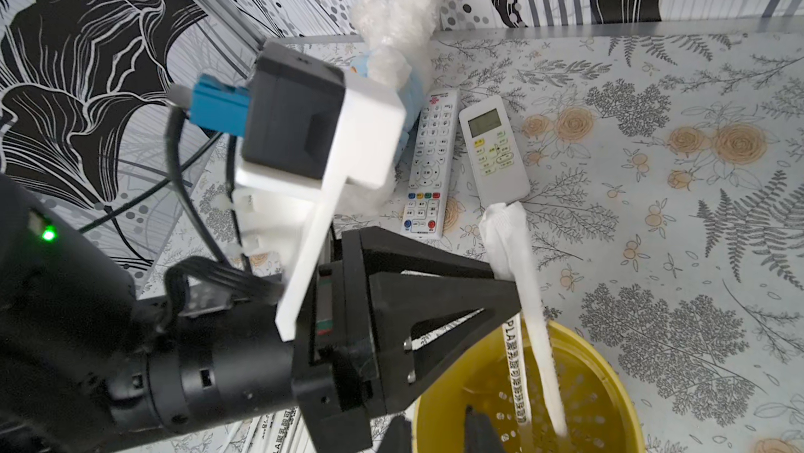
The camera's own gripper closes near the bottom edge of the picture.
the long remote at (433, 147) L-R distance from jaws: 0.3 inches left.
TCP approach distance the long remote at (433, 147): 14.4 inches.
